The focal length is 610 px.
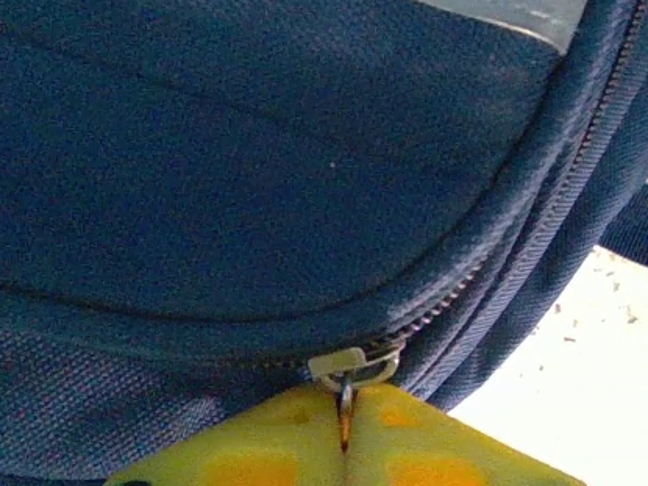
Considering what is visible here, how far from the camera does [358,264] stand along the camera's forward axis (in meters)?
0.08

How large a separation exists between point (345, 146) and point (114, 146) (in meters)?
0.03

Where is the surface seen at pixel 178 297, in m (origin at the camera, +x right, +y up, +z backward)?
(-0.018, -0.007, -0.076)

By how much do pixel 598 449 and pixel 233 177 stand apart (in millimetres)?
165

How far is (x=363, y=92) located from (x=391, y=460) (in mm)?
43

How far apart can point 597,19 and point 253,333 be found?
2.29 inches

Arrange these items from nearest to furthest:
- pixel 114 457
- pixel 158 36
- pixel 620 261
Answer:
pixel 158 36
pixel 114 457
pixel 620 261

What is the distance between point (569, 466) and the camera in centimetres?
19.0

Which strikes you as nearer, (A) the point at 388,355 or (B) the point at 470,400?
(A) the point at 388,355

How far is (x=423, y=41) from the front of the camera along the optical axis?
0.236 ft

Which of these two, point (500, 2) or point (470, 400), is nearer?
point (500, 2)

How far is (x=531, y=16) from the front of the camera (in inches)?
2.85

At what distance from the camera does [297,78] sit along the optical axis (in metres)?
0.07

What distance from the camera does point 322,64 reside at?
72mm

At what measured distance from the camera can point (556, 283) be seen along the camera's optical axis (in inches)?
5.12

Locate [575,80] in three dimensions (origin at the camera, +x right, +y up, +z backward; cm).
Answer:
(3.2, 2.0, -7.4)

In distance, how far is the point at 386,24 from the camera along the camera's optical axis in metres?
0.07

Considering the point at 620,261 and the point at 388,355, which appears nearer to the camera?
the point at 388,355

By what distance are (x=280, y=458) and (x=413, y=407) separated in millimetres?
20

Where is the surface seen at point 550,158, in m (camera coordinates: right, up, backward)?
(0.029, 0.011, -0.077)

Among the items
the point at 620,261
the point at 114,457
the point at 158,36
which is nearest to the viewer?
the point at 158,36

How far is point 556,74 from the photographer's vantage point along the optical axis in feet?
0.25

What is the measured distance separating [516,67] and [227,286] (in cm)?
4.5
